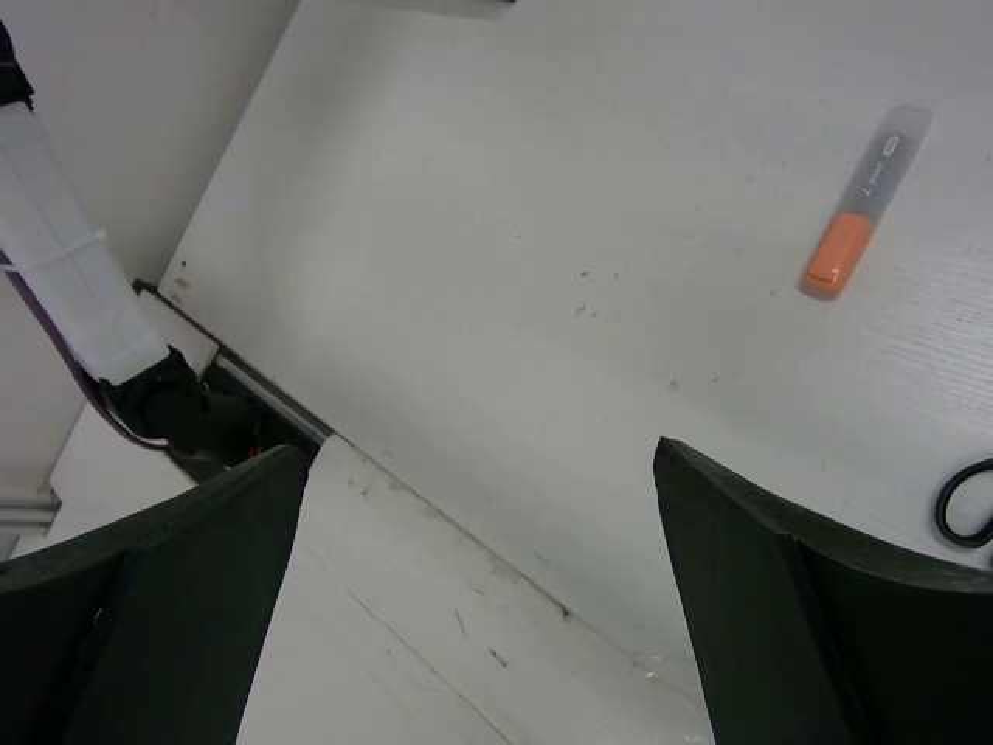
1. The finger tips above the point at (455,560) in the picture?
Yes.
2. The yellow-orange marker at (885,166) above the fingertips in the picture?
Yes.
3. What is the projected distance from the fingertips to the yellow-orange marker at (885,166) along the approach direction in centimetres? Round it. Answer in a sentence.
Counting only the direction the gripper points, the yellow-orange marker at (885,166) is ahead of the jaw tips by 24 cm.
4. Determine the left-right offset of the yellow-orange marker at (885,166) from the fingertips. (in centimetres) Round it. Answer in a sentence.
The left/right gap between the gripper fingers and the yellow-orange marker at (885,166) measures 23 cm right.
